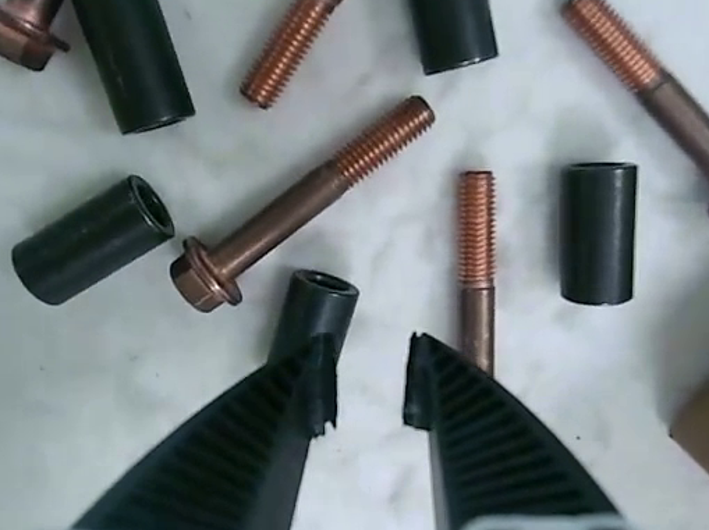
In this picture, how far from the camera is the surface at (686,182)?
Around 163mm
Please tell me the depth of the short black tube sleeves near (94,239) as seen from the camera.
Around 145mm
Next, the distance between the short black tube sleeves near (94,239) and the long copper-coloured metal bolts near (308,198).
Around 50mm
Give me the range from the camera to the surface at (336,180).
Around 150mm
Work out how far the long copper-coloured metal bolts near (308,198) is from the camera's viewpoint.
Around 150mm
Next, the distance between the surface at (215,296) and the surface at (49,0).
Around 74mm
